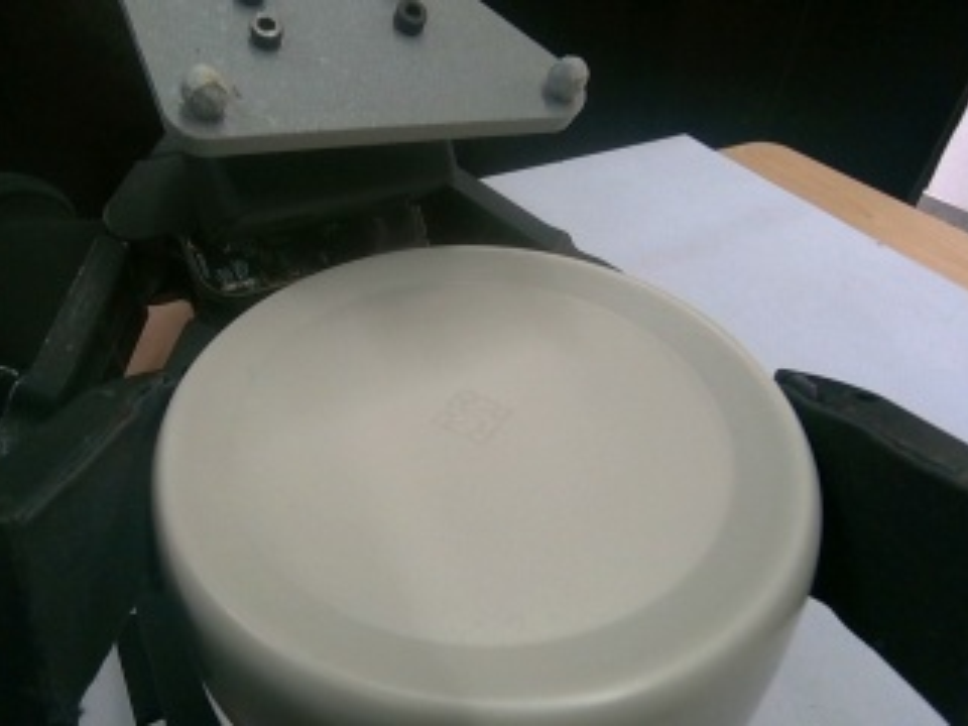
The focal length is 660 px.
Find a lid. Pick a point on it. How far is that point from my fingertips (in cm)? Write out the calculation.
Where the fingertips would meet: pixel (459, 400), depth ≈ 11.2 cm
Lid: pixel (485, 491), depth ≈ 7.3 cm
Forward = object depth - fingertip depth = 7.3 - 11.2 = -3.9 cm
Right of the fingertips ≈ 0.0 cm
Down from the fingertips ≈ 0.8 cm
Distance = √(forward² + right² + down²) = √((-3.9)² + 0.0² + 0.8²) = 4.0 cm
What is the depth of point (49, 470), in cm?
6.6
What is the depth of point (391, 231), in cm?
14.0
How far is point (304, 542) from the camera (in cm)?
6.8
